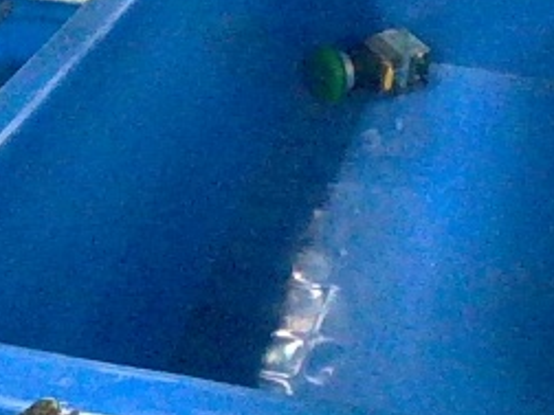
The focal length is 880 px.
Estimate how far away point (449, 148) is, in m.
0.567
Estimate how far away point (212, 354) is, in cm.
42.9
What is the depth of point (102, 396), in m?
0.188
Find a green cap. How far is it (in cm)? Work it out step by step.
Position in the image: (326, 64)
Opposite edges: (328, 47), (328, 102)
Size in pixels = 102 − 47 = 55 px
Physical size ≈ 3.7 cm
Depth = focal length × physical size / size in pixels = 880 × 3.7 / 55 = 59.2 cm
